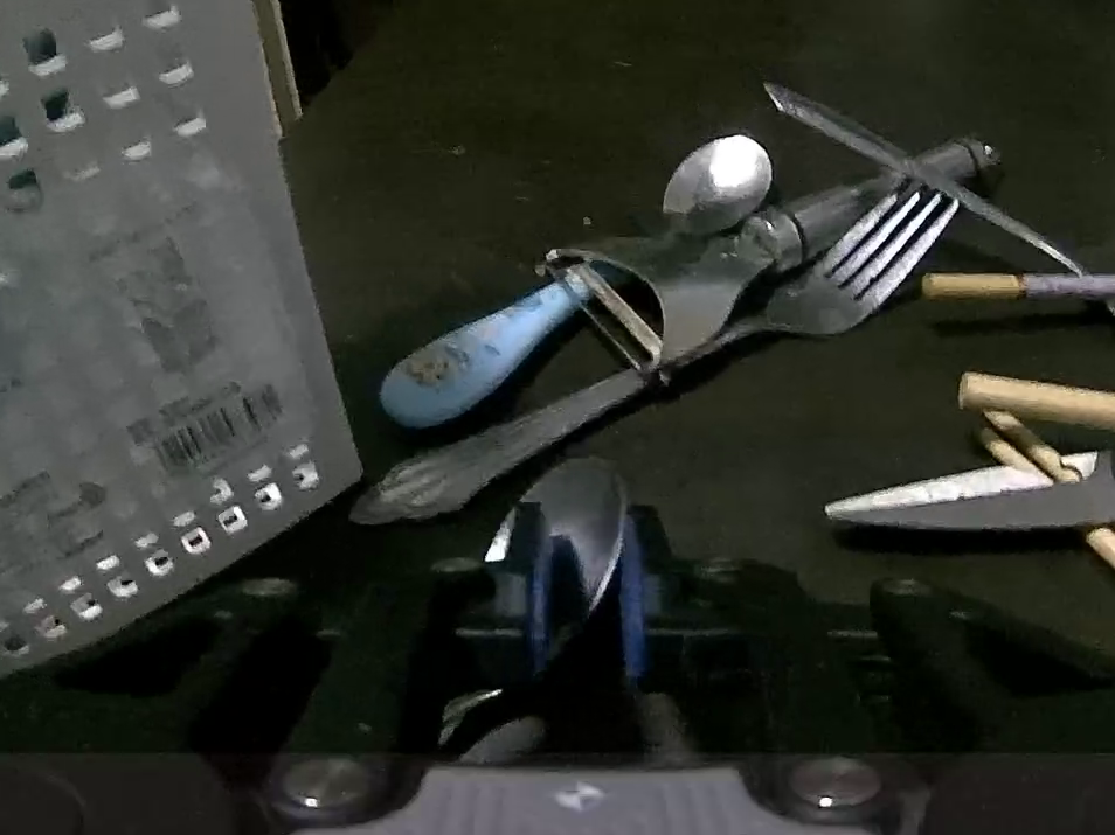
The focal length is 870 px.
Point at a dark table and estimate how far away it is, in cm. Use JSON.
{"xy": [688, 37], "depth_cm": 41.4}
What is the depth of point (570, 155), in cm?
32.3
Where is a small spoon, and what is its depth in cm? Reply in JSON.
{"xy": [718, 183], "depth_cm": 27.2}
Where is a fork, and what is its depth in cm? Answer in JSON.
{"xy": [864, 259], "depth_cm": 24.6}
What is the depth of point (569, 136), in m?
0.34
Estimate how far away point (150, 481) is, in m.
0.15
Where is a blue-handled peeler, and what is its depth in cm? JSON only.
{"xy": [499, 347], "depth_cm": 21.8}
